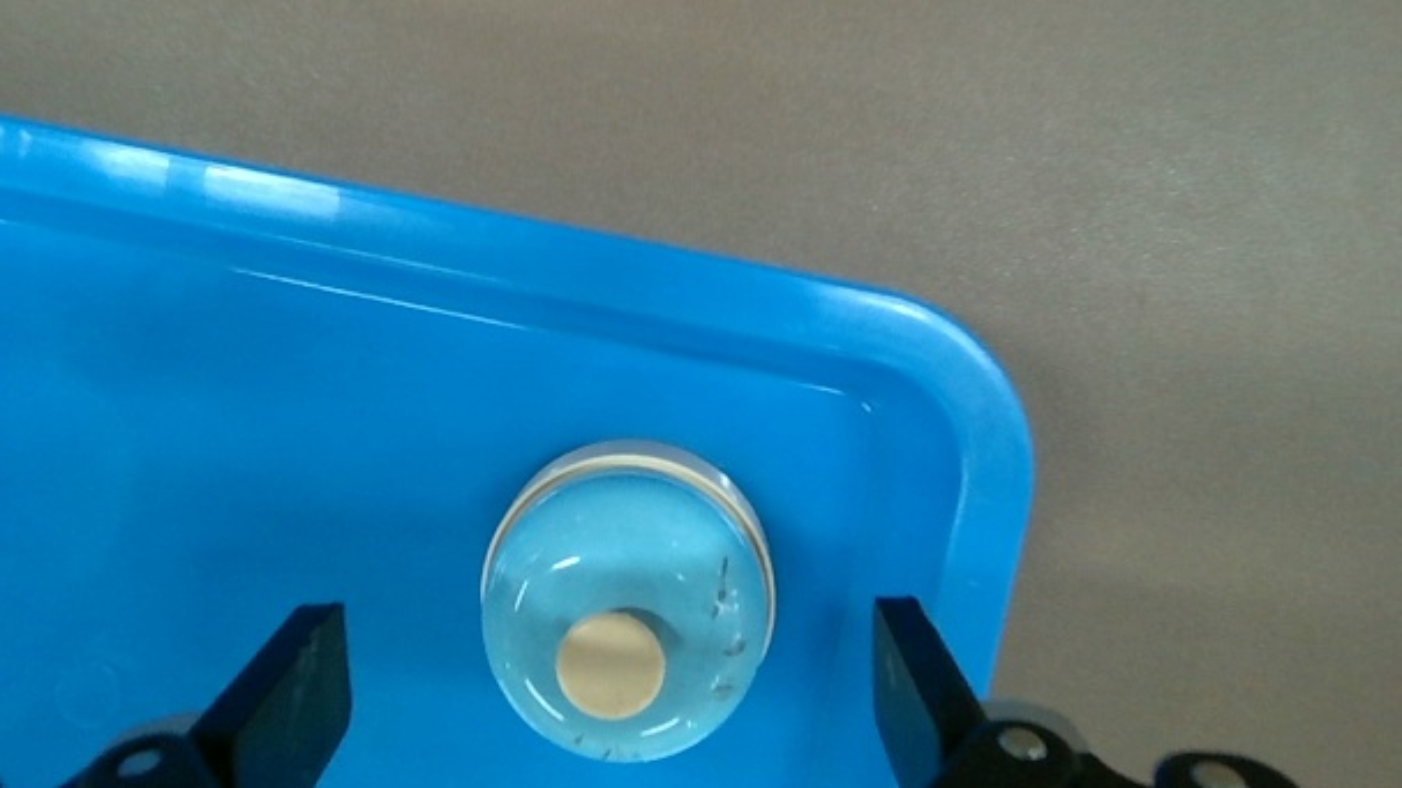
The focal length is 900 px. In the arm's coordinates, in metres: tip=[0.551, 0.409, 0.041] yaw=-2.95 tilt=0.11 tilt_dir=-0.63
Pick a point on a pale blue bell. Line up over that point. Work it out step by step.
Pale blue bell: at (629, 597)
Spot straight below the gripper: (609, 615)
Gap right in the picture: about 0.004 m
Gap up in the picture: about 0.002 m
Picture right, in the arm's axes = (cos(yaw), sin(yaw)) = (cos(-2.95), sin(-2.95)) = (-0.982, -0.190)
Picture up, in the arm's axes = (-sin(yaw), cos(yaw)) = (0.190, -0.982)
Move = gap right * picture right + gap up * picture up = 0.004 * (-0.982, -0.190) + 0.002 * (0.190, -0.982) = (-0.004, -0.003) m
New position = tip + move = (0.551, 0.409) + (-0.004, -0.003) = (0.547, 0.406) m
Distance to move = sqrt((-0.004)^2 + (-0.003)^2) = 0.005 m
Lined up before the move (within 0.02 m)? 0.005 < 0.02, so yes
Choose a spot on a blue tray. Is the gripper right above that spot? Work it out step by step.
Blue tray: at (202, 426)
Spot straight below the gripper: (609, 615)
Gap right in the picture: about -0.101 m
Gap up in the picture: about 0.028 m
Picture right, in the arm's axes = (cos(yaw), sin(yaw)) = (cos(-2.95), sin(-2.95)) = (-0.982, -0.190)
Picture up, in the arm's axes = (-sin(yaw), cos(yaw)) = (0.190, -0.982)
Move = gap right * picture right + gap up * picture up = -0.101 * (-0.982, -0.190) + 0.028 * (0.190, -0.982) = (0.105, -0.008) m
New position = tip + move = (0.551, 0.409) + (0.105, -0.008) = (0.656, 0.401) m
Distance to move = sqrt(0.105^2 + (-0.008)^2) = 0.105 m
Lined up (within 0.02 m)? 0.105 >= 0.02, so no
